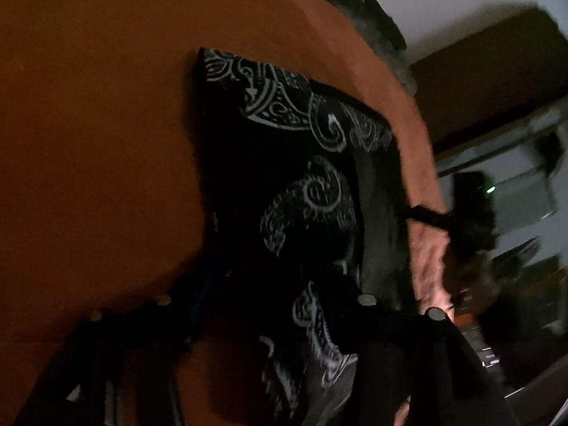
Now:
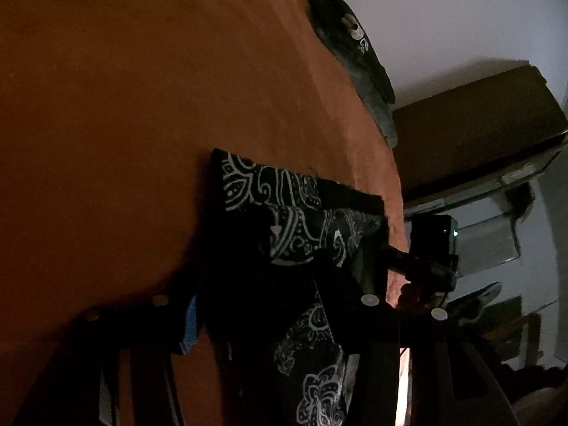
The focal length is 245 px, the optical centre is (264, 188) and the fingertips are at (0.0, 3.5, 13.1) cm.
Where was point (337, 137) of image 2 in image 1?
[341, 68]
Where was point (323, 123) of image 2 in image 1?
[323, 54]
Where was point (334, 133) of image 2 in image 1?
[336, 64]
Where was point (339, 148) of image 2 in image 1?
[343, 77]
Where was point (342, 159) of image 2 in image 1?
[347, 84]
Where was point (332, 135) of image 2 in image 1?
[334, 65]
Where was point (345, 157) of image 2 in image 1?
[351, 85]
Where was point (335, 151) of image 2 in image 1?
[339, 77]
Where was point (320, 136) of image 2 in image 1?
[319, 63]
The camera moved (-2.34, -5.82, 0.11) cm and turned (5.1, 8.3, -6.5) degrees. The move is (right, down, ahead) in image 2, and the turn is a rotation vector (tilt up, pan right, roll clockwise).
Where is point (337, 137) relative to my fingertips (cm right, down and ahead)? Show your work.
Same point in image 1: (341, 68)
Lens distortion: too large to triangulate
Depth by eye ≈ 34.4 cm
Right of the camera ≈ 10.8 cm
Down from the camera ≈ -7.5 cm
From the fingertips = (right, down, depth) − fingertips = (10.8, -7.5, 34.4) − (0.0, 3.5, 13.1) = (10.8, -11.0, 21.3) cm
Is that point where the fingertips would close? no
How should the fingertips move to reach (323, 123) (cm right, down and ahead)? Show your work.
Same point in image 1: (323, 54)
Lens distortion: too large to triangulate
Depth by eye ≈ 31.3 cm
Right of the camera ≈ 8.0 cm
Down from the camera ≈ -8.7 cm
From the fingertips = (right, down, depth) − fingertips = (8.0, -8.7, 31.3) − (0.0, 3.5, 13.1) = (8.0, -12.2, 18.2) cm
Is that point where the fingertips would close? no
